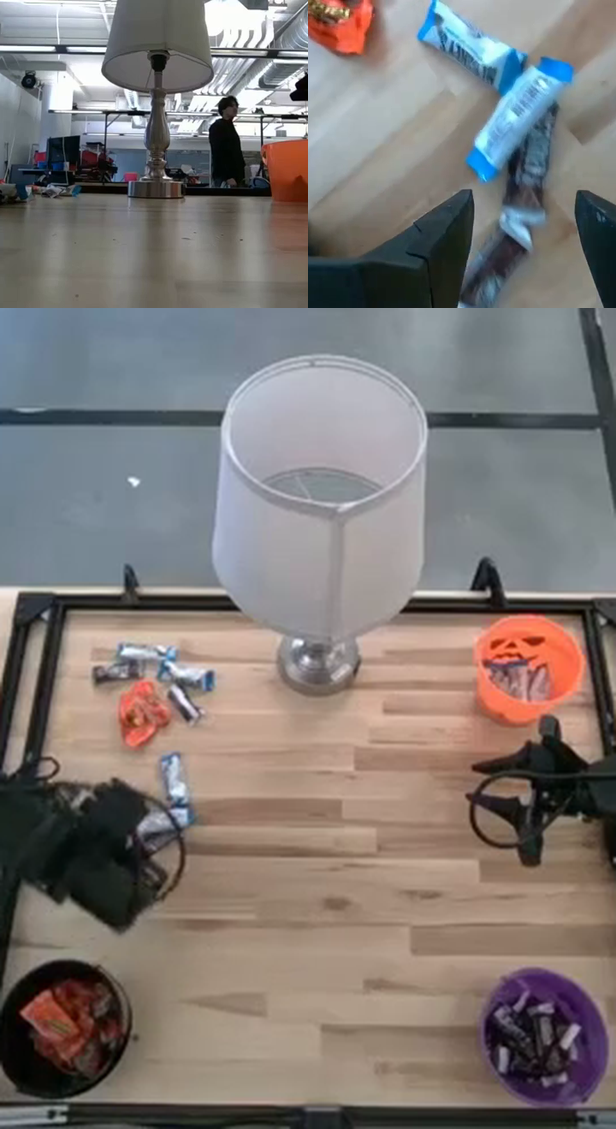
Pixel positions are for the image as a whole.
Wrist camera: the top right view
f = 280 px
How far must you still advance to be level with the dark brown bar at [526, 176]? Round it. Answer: Approximately 8 centimetres.
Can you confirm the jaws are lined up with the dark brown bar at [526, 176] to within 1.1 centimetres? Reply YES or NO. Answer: NO.
